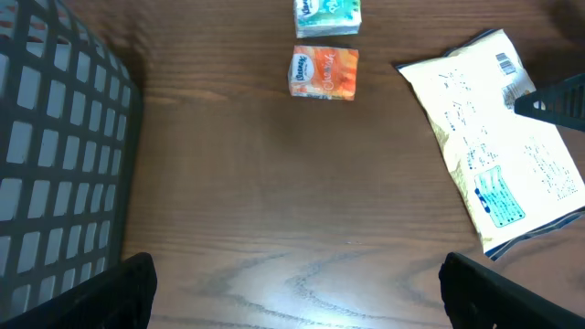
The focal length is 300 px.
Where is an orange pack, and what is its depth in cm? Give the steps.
Pixel: (324, 65)
Endpoints: (289, 70), (355, 75)
Size in pixels = √((355 − 289)² + (75 − 70)²) = 66 px
True size ≈ 7.3 cm
Distance from the camera = focal length × true size ÷ size in pixels = 300 × 7.3 ÷ 66 = 33.2 cm
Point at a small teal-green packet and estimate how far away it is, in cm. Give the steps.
Pixel: (325, 17)
Endpoints: (295, 19), (360, 19)
Size in pixels = 360 − 295 = 65 px
True size ≈ 7.3 cm
Distance from the camera = focal length × true size ÷ size in pixels = 300 × 7.3 ÷ 65 = 33.7 cm
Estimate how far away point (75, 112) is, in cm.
23.2
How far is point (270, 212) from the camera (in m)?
0.339
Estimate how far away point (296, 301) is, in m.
0.327
